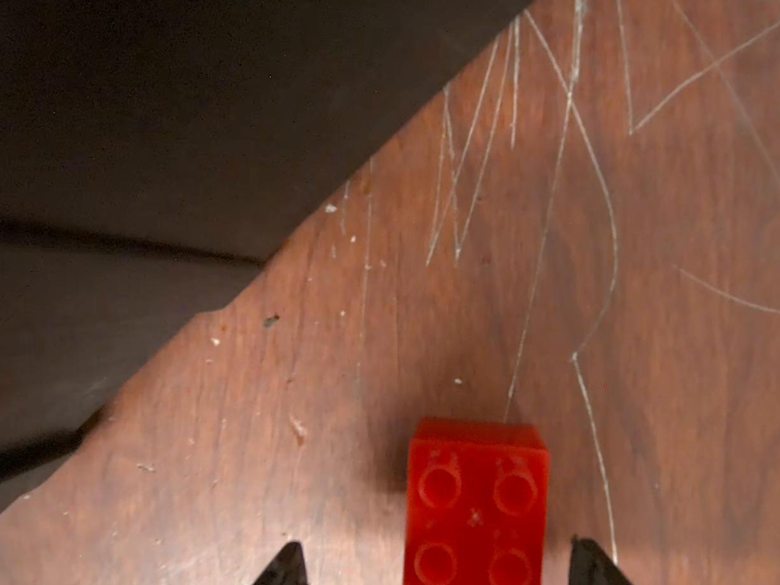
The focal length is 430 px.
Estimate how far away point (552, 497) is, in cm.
11.9
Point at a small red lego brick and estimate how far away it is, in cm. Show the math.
Pixel: (473, 524)
Edge pixels: (407, 517), (545, 528)
Span in the image = √((545 − 407)² + (528 − 517)²) = 138 px
True span ≈ 3.2 cm
Depth = focal length × true span ÷ span in the image = 430 × 3.2 ÷ 138 = 10.0 cm
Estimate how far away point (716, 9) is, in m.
0.110
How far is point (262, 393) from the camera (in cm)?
12.0
